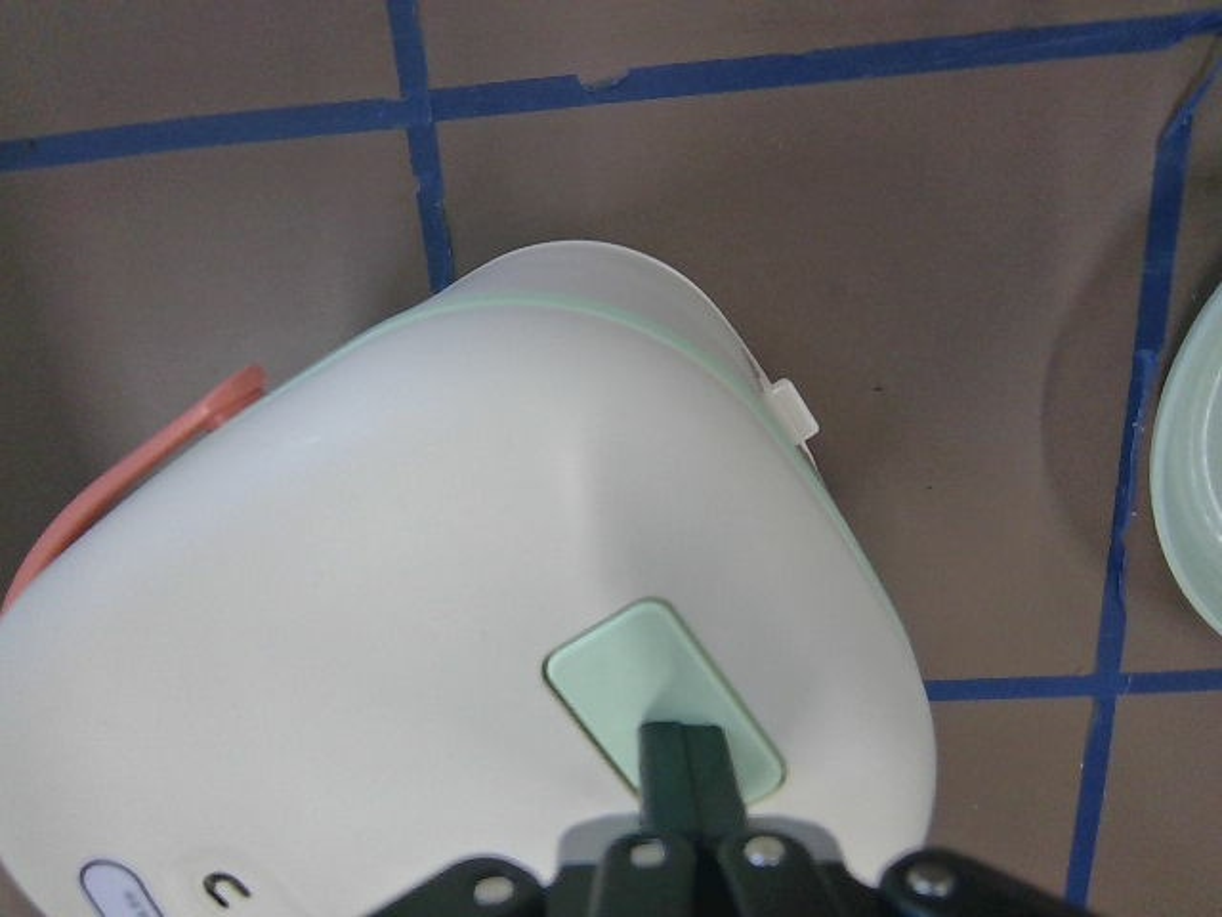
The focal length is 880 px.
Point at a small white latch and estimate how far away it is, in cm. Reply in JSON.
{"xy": [808, 425], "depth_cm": 24.3}
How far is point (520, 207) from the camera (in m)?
0.30
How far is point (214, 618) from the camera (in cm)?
15.0
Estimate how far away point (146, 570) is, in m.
0.15
